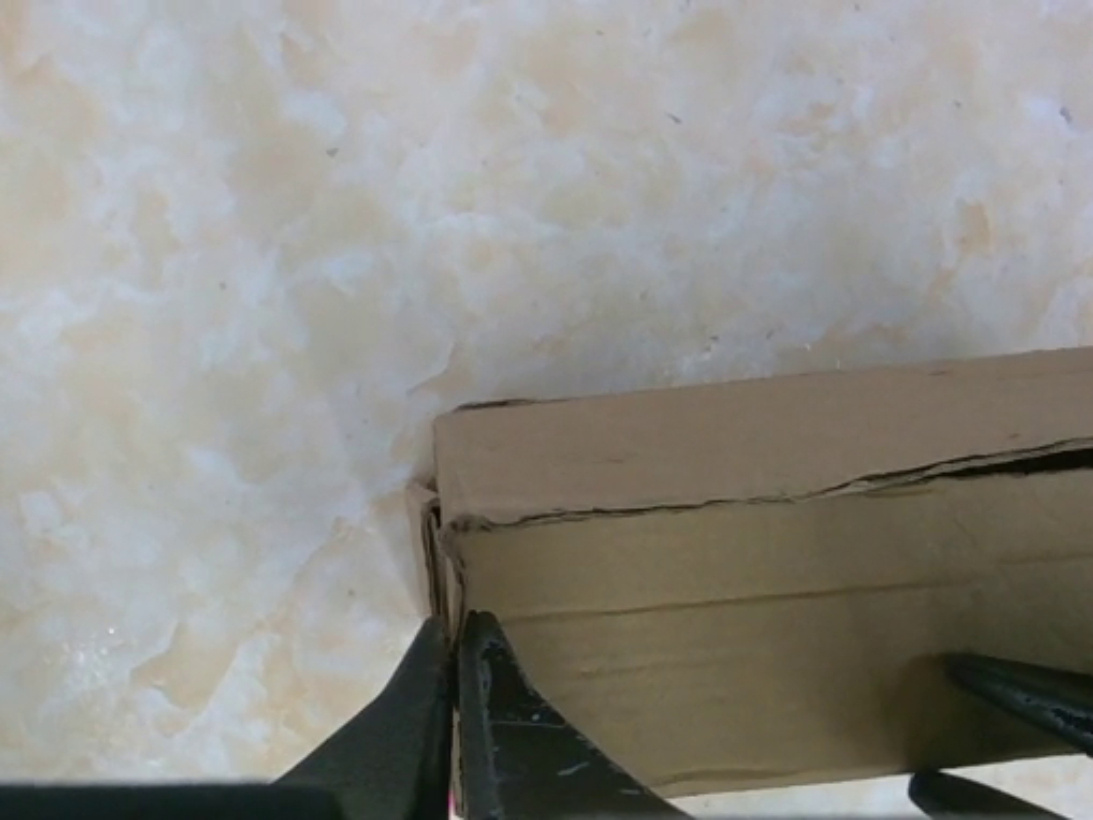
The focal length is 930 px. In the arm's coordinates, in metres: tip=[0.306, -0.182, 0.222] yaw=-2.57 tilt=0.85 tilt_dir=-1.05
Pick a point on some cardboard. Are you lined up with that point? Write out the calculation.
Cardboard: at (733, 546)
Where the gripper would land if lowered vertically: (430, 556)
Gap right in the picture ≈ 0.053 m
Gap up in the picture ≈ 0.014 m
Picture right, in the arm's axes = (cos(yaw), sin(yaw)) = (cos(-2.57), sin(-2.57)) = (-0.841, -0.541)
Picture up, in the arm's axes = (-sin(yaw), cos(yaw)) = (0.541, -0.841)
Move = gap right · picture right + gap up · picture up = 0.053 · (-0.841, -0.541) + 0.014 · (0.541, -0.841) = (-0.037, -0.040) m
Target = tip + move = (0.306, -0.182) + (-0.037, -0.040) = (0.269, -0.222) m
Length of the move = √((-0.037)² + (-0.040)²) = 0.054 m
Lined up (within 0.02 m)? 0.054 ≥ 0.02, so no
